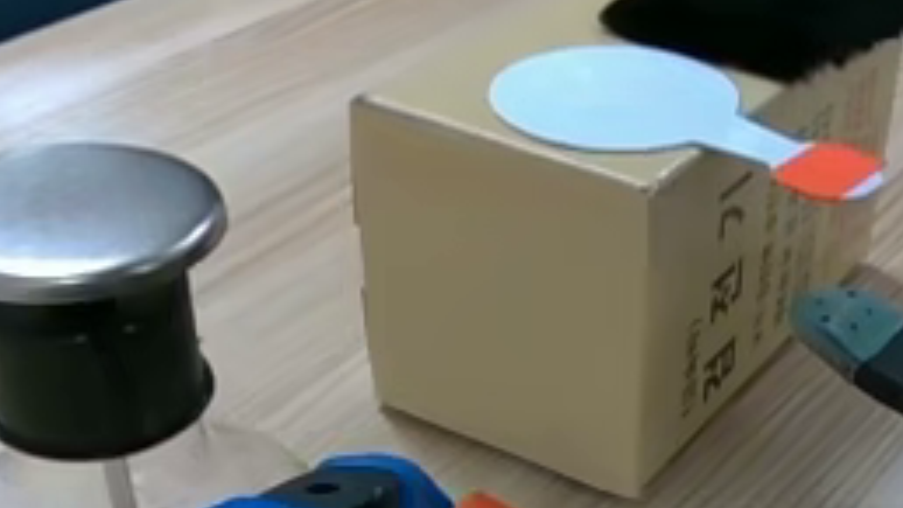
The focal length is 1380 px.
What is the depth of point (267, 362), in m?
0.46
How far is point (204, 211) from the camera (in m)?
0.23
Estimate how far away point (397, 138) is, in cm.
37.5
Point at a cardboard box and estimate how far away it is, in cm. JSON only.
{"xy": [568, 306], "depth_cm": 37.7}
